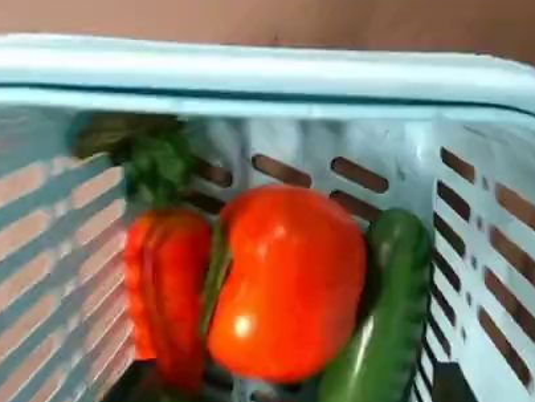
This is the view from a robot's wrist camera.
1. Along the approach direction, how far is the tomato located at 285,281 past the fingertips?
~46 millimetres
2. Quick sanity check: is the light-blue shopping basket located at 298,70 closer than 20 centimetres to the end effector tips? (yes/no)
yes
